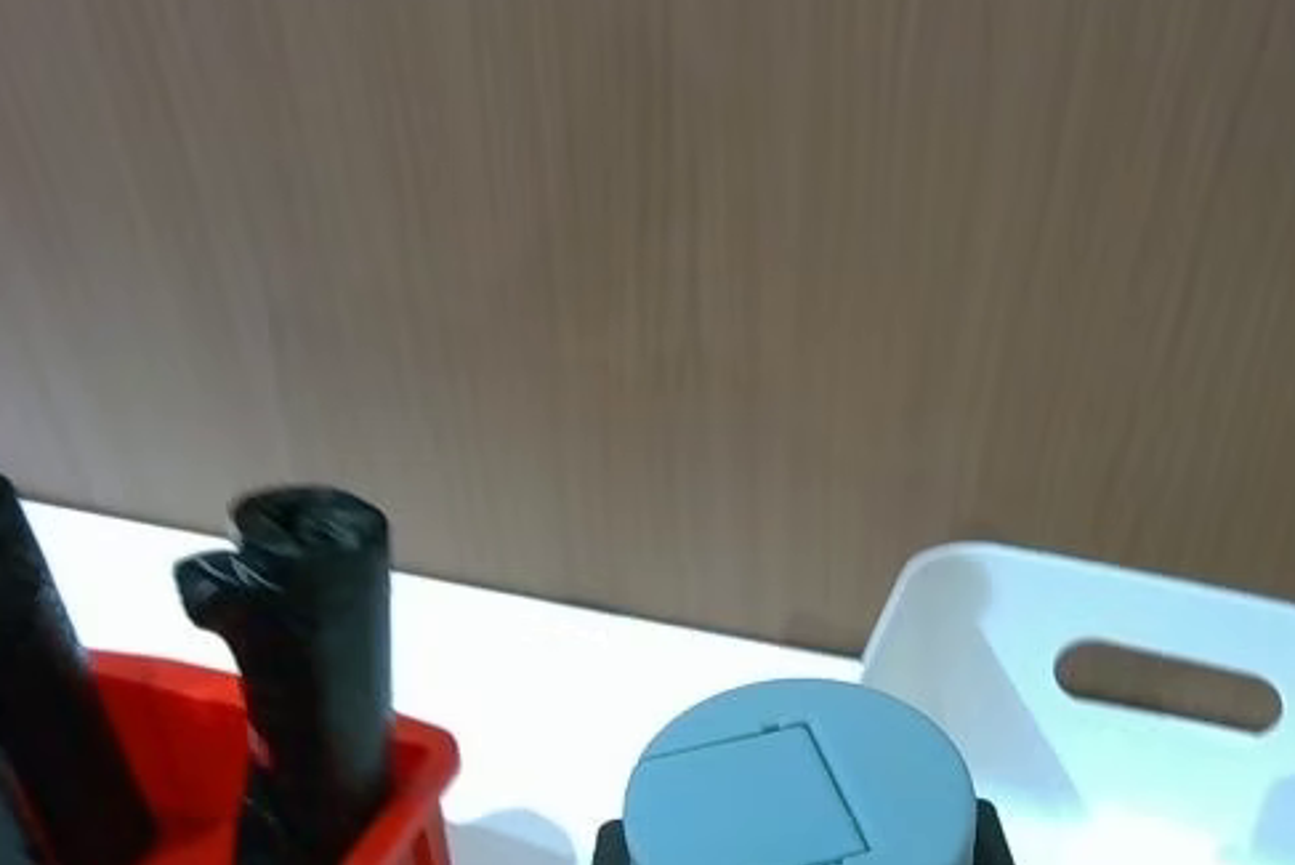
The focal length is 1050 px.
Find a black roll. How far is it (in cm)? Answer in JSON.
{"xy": [1, 640], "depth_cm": 32.1}
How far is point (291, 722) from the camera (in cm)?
30.2
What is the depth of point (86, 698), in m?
0.352
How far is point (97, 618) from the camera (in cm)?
51.9
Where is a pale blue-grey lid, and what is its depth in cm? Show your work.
Pixel: (799, 810)
Edge pixels: (631, 858), (971, 858)
Apparent span = 971 - 631 = 340 px
Physical span ~ 4.2 cm
Depth = focal length * physical span / apparent span = 1050 * 4.2 / 340 = 13.0 cm
